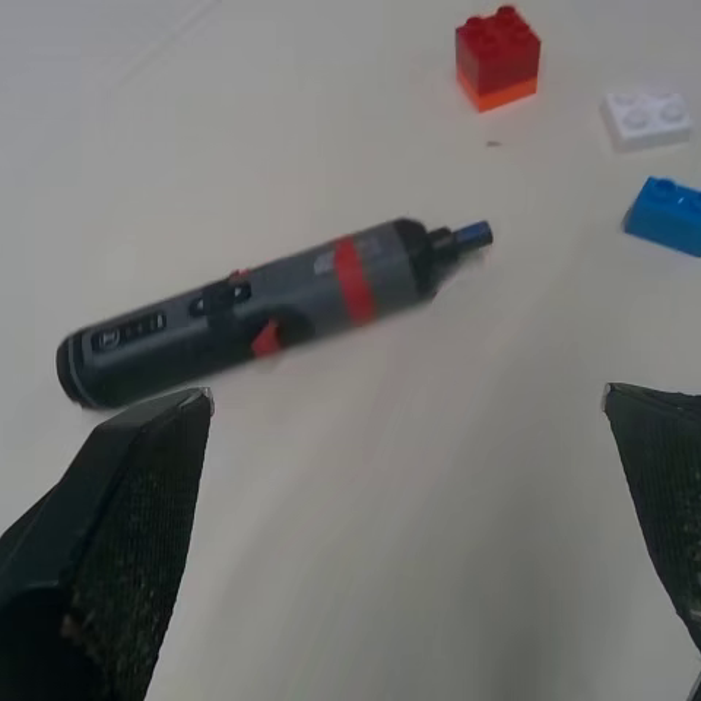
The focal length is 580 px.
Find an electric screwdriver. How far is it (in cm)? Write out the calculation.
Pixel: (322, 291)
Endpoints: (58, 378), (491, 234)
Span in the image = sqrt((491 - 58)^2 + (378 - 234)^2) = 456 px
Actual span: about 17.6 cm
Depth = focal length * actual span / span in the image = 580 * 17.6 / 456 = 22.4 cm
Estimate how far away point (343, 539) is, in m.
0.203
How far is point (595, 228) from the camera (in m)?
0.248
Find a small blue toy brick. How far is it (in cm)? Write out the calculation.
Pixel: (672, 215)
Endpoints: (665, 244), (685, 188)
Span in the image = sqrt((685 - 665)^2 + (244 - 188)^2) = 59 px
Actual span: about 2.3 cm
Depth = focal length * actual span / span in the image = 580 * 2.3 / 59 = 22.6 cm
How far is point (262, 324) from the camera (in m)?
0.219
